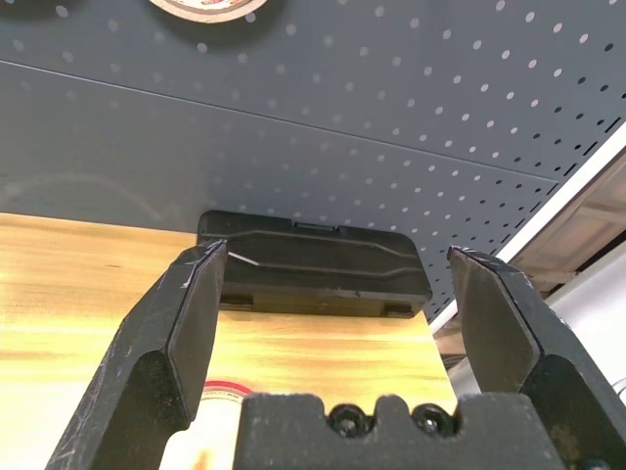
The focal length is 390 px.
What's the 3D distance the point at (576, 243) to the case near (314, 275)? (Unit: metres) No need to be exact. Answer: Somewhere around 0.96 m.
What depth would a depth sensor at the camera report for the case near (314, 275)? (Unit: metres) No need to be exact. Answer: It's roughly 0.31 m from the lens.
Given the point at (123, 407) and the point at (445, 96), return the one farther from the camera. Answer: The point at (445, 96) is deeper.
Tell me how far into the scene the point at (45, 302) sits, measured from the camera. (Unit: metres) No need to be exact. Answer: Roughly 0.27 m.
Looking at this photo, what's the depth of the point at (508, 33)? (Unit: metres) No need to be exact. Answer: 0.25 m or so.
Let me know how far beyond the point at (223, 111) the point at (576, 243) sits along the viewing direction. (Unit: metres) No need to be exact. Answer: Depth difference is 0.71 m.
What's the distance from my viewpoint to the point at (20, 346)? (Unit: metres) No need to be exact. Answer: 0.24 m from the camera.
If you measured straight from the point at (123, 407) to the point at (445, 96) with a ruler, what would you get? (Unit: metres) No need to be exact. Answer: I get 0.28 m.
